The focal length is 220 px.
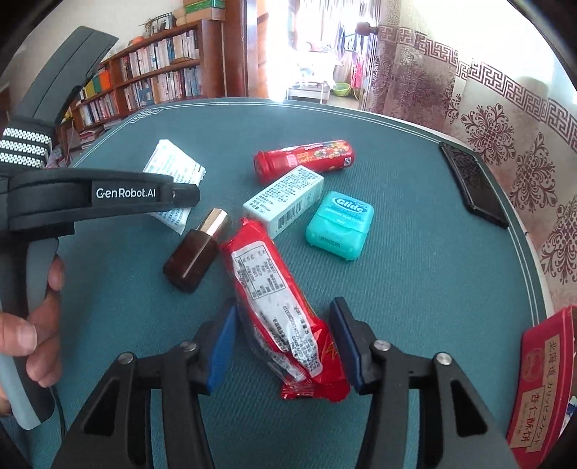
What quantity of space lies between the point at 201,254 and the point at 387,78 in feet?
1.781

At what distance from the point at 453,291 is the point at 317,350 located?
4.60 inches

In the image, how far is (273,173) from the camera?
17.3 centimetres

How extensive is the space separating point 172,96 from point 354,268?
60.77 inches

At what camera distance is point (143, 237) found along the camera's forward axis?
158 millimetres

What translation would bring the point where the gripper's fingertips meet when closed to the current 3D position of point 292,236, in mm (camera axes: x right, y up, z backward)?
(4, 45, -30)

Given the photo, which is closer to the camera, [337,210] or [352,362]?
[352,362]

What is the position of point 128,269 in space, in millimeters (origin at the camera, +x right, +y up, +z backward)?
(-120, -17, -140)

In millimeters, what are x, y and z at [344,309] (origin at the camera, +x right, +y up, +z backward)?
(29, -30, -103)

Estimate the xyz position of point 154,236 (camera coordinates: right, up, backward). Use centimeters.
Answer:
(-10.7, 0.9, -15.9)

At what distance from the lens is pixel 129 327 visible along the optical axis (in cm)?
11.4

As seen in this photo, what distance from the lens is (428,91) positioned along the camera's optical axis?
0.329 metres

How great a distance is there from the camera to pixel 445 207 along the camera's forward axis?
18.2 centimetres

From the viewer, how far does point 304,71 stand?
7.168 ft

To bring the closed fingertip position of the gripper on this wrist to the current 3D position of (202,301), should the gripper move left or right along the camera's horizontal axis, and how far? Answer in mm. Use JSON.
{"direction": "left", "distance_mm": 52}

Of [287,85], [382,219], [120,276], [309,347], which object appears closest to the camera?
[309,347]

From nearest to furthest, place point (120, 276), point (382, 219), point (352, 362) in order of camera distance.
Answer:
point (352, 362), point (120, 276), point (382, 219)

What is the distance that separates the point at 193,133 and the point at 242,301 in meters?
0.269

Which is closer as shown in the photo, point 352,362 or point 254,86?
point 352,362

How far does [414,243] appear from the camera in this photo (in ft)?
0.509

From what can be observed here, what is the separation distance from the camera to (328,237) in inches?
5.53

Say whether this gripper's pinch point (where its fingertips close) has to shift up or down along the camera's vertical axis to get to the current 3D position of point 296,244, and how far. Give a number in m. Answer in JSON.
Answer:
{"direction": "up", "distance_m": 0.038}

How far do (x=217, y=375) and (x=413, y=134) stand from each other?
39.2cm

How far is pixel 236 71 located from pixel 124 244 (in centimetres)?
141.4

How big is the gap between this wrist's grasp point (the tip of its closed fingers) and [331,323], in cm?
3.1

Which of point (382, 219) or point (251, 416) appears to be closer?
point (251, 416)

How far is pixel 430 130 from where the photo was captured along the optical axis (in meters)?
0.318
